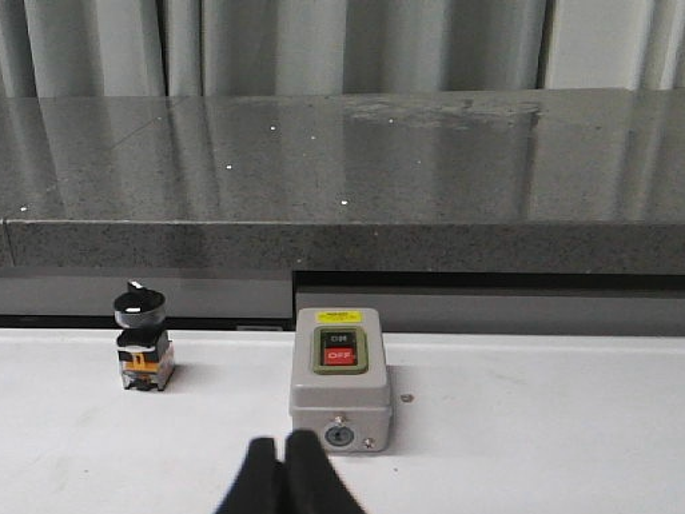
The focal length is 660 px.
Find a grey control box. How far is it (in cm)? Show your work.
Location: (339, 377)
Edge pixels: (291, 380), (387, 380)
Apparent size = 387 - 291 = 96 px
Actual size: about 5.5 cm
Distance = focal length * actual size / apparent size = 660 * 5.5 / 96 = 37.8 cm
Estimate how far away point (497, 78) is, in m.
1.033
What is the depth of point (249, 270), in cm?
51.6
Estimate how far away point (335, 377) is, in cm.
38.3
